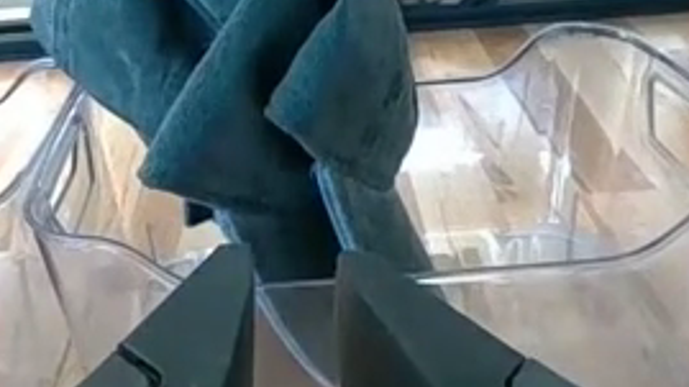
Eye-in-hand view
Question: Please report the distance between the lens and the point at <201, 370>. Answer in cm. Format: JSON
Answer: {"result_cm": 7.1}

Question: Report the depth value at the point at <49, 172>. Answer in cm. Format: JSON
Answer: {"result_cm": 30.5}

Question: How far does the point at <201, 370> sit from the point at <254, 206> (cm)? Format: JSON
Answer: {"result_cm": 17.9}

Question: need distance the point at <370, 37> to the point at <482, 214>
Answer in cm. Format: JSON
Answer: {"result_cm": 23.8}

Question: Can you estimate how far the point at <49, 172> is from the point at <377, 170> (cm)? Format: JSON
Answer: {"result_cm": 13.3}

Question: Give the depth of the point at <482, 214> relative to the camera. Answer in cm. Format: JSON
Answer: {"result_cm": 45.7}

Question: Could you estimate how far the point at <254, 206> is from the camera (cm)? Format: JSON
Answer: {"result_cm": 24.8}

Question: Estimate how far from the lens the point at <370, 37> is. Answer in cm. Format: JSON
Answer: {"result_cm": 23.4}

